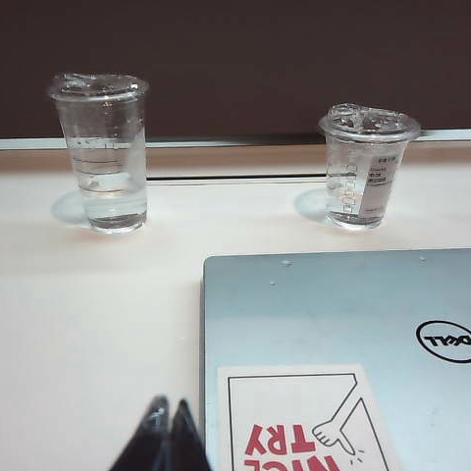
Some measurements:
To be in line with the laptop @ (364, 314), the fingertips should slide 4.5 inches to the right.
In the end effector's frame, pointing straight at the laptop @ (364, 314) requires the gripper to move down.
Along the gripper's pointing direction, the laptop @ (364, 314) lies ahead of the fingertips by 7.6 inches.
